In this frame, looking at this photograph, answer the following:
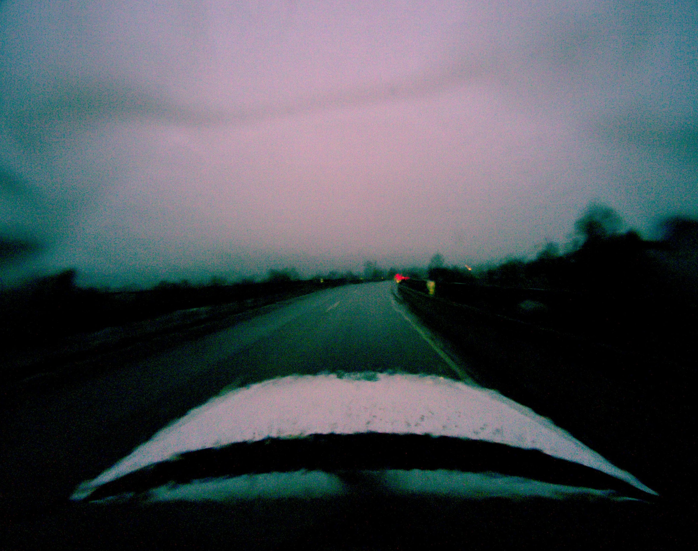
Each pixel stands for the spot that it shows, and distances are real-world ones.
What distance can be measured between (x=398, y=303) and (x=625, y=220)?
1969 cm

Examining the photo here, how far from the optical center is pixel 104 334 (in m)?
6.66

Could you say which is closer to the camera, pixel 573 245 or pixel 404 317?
pixel 404 317

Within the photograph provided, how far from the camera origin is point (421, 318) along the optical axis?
908 cm

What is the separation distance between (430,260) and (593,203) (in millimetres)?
19440

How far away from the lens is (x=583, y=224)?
21.8 metres

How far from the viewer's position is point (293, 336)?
658 cm

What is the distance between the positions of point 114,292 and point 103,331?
1.13 meters

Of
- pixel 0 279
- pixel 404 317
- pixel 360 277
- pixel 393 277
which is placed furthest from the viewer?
pixel 360 277

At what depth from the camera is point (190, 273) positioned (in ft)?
31.5

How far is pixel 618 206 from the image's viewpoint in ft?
65.2

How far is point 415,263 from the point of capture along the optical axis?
10660 mm

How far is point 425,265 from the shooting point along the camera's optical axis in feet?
34.4

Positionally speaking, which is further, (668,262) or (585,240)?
(585,240)

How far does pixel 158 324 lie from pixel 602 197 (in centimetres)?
2917

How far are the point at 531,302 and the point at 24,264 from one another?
1402 inches

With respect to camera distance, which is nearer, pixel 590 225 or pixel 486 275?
pixel 590 225

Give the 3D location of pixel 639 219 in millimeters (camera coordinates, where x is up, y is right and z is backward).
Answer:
(4629, 24505, -22436)

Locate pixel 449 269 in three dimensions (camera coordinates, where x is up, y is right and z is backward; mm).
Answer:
(178, 3785, -10341)

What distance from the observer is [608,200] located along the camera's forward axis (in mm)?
20271

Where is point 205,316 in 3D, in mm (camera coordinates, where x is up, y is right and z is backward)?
(-1551, -5515, -9723)

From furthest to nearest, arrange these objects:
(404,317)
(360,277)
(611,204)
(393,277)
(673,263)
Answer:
(360,277)
(393,277)
(611,204)
(404,317)
(673,263)

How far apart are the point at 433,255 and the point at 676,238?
286 inches
